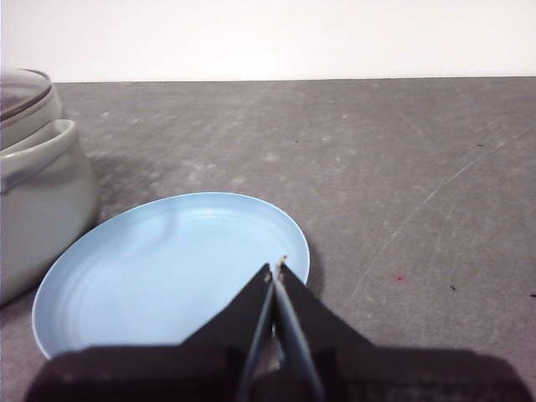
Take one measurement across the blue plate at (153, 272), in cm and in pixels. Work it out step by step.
Physical size ≈ 19.9 cm
Edge pixels: (34, 334), (285, 213)
Size in the image = √((285 - 34)² + (334 - 213)²) = 279 px
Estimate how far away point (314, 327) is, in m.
0.086
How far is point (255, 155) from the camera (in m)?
0.488
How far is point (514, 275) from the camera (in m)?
0.281
